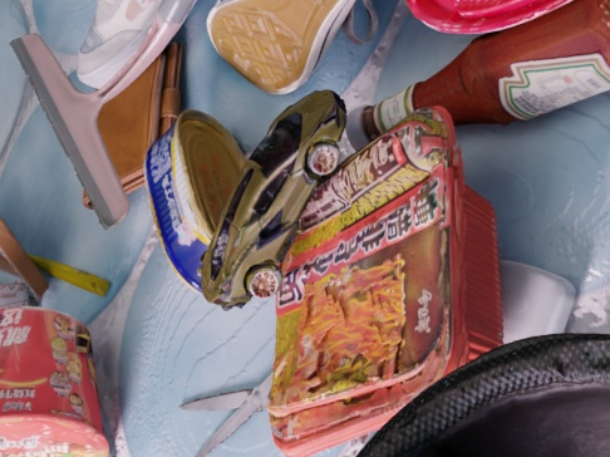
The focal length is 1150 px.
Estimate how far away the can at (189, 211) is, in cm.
86.8
